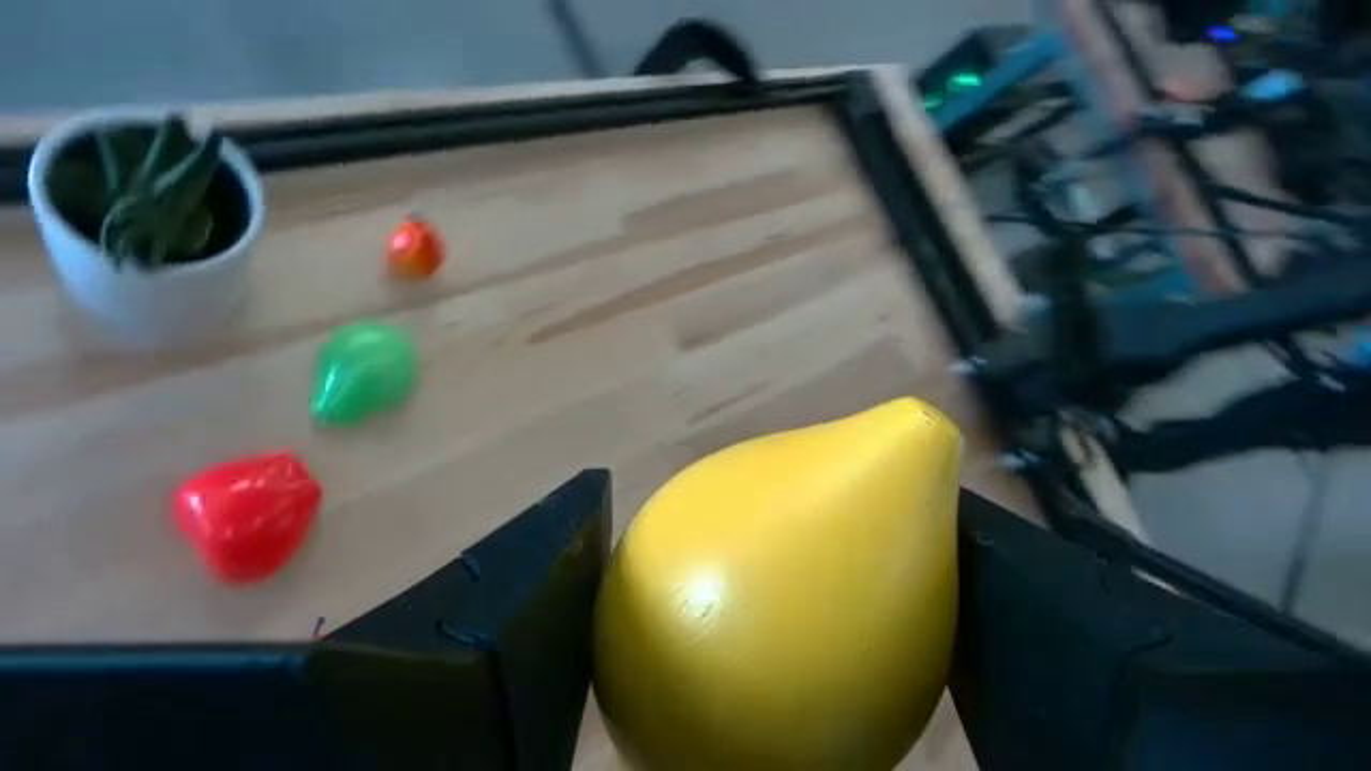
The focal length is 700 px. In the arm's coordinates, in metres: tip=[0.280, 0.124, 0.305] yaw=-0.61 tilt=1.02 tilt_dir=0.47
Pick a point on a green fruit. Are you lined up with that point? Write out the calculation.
Green fruit: at (363, 369)
Where the gripper would land, going straight down: (754, 512)
Offset right in the image ≈ -0.021 m
Offset up in the image ≈ 0.145 m
Image right, in the arm's axes = (cos(yaw), sin(yaw)) = (cos(-0.61), sin(-0.61)) = (0.820, -0.573)
Image up, in the arm's axes = (-sin(yaw), cos(yaw)) = (0.573, 0.820)
Move = offset right × image right + offset up × image up = -0.021 × (0.820, -0.573) + 0.145 × (0.573, 0.820) = (0.066, 0.131) m
Goal = tip + move = (0.280, 0.124) + (0.066, 0.131) = (0.346, 0.255) m
Distance to move = √(0.066² + 0.131²) = 0.147 m
Lined up (within 0.02 m)? 0.147 ≥ 0.02, so no
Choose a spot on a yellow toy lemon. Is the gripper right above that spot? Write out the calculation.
Yellow toy lemon: at (776, 583)
Where the gripper would land, going straight down: (754, 512)
Offset right in the image ≈ -0.017 m (measured in the arm's xy plane; from this camera angle, the point appears right of the landing spot)
Offset up in the image ≈ -0.017 m
Image right, in the arm's axes = (cos(yaw), sin(yaw)) = (cos(-0.61), sin(-0.61)) = (0.820, -0.573)
Image up, in the arm's axes = (-sin(yaw), cos(yaw)) = (0.573, 0.820)
Move = offset right × image right + offset up × image up = -0.017 × (0.820, -0.573) + (-0.017) × (0.573, 0.820) = (-0.024, -0.004) m
Goal = tip + move = (0.280, 0.124) + (-0.024, -0.004) = (0.256, 0.120) m
Distance to move = √((-0.024)² + (-0.004)²) = 0.024 m
Lined up (within 0.02 m)? 0.024 ≥ 0.02, so no
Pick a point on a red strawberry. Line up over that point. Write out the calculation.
Red strawberry: at (245, 510)
Where the gripper would land, going straight down: (754, 512)
Offset right in the image ≈ -0.054 m
Offset up in the image ≈ 0.063 m
Image right, in the arm's axes = (cos(yaw), sin(yaw)) = (cos(-0.61), sin(-0.61)) = (0.820, -0.573)
Image up, in the arm's axes = (-sin(yaw), cos(yaw)) = (0.573, 0.820)
Move = offset right × image right + offset up × image up = -0.054 × (0.820, -0.573) + 0.063 × (0.573, 0.820) = (-0.008, 0.083) m
Goal = tip + move = (0.280, 0.124) + (-0.008, 0.083) = (0.272, 0.207) m
Distance to move = √((-0.008)² + 0.083²) = 0.083 m
Lined up already (within 0.02 m)? 0.083 ≥ 0.02, so no
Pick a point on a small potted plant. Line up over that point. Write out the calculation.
Small potted plant: at (146, 215)
Where the gripper would land, going straight down: (754, 512)
Offset right in the image ≈ -0.119 m
Offset up in the image ≈ 0.153 m
Image right, in the arm's axes = (cos(yaw), sin(yaw)) = (cos(-0.61), sin(-0.61)) = (0.820, -0.573)
Image up, in the arm's axes = (-sin(yaw), cos(yaw)) = (0.573, 0.820)
Move = offset right × image right + offset up × image up = -0.119 × (0.820, -0.573) + 0.153 × (0.573, 0.820) = (-0.010, 0.194) m
Goal = tip + move = (0.280, 0.124) + (-0.010, 0.194) = (0.270, 0.318) m
Distance to move = √((-0.010)² + 0.194²) = 0.194 m
Lined up already (within 0.02 m)? 0.194 ≥ 0.02, so no
